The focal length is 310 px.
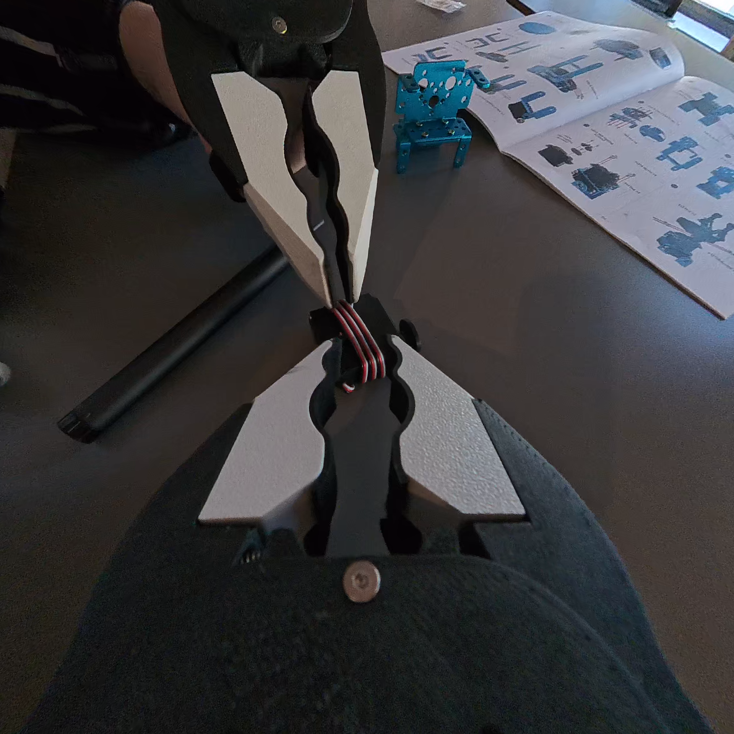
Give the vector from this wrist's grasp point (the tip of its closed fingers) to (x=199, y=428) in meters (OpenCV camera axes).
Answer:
(-0.085, 0.045, 0.005)

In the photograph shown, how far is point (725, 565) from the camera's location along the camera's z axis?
0.14 m

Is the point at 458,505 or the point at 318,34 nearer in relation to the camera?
the point at 458,505

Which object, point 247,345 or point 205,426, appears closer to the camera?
point 205,426

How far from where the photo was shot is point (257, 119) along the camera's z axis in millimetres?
130

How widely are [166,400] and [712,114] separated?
1.794 ft

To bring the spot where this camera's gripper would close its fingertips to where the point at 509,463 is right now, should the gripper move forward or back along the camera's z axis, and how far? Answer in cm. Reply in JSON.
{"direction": "back", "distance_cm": 7.8}

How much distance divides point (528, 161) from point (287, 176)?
0.767 feet

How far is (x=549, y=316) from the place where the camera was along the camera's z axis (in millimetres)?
197

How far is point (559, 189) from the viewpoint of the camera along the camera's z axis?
250 millimetres

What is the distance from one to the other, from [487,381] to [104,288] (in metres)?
0.24

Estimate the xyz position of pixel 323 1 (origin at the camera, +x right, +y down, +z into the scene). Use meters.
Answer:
(-0.018, -0.155, 0.130)

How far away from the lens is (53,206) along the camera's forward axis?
22.4 cm

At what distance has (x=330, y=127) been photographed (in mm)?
140

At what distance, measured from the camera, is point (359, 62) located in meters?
0.14

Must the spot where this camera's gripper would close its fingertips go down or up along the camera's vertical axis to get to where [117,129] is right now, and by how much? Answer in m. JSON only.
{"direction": "up", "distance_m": 0.182}

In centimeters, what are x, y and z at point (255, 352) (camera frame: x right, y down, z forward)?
(-6.5, -0.8, 17.9)

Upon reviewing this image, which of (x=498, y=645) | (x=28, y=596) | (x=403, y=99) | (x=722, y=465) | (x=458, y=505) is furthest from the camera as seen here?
(x=403, y=99)

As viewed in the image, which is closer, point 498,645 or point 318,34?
point 498,645

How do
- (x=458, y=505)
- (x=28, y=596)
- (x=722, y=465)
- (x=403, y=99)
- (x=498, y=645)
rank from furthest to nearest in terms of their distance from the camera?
(x=403, y=99)
(x=722, y=465)
(x=28, y=596)
(x=458, y=505)
(x=498, y=645)

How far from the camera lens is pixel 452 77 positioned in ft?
0.73

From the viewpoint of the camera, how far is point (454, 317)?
0.637ft

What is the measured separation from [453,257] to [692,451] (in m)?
0.17

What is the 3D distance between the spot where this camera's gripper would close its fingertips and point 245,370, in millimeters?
72

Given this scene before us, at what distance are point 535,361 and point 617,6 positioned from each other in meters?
0.62

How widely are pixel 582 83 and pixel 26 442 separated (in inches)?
20.56

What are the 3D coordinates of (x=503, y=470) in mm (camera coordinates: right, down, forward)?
(32, 25, 73)
